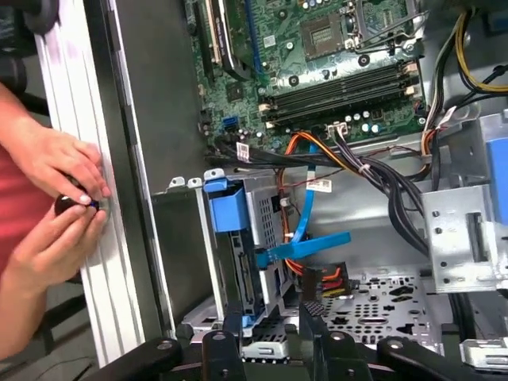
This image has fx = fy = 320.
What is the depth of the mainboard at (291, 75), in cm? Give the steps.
Actual span ~ 25.1 cm
Endpoints: (197, 75), (419, 75)
Span in pixels = 419 - 197 = 222 px
Distance = focal length * actual span / span in pixels = 320 * 25.1 / 222 = 36.2 cm
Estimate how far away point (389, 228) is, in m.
0.345
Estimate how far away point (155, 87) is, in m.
0.294
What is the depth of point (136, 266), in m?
0.253
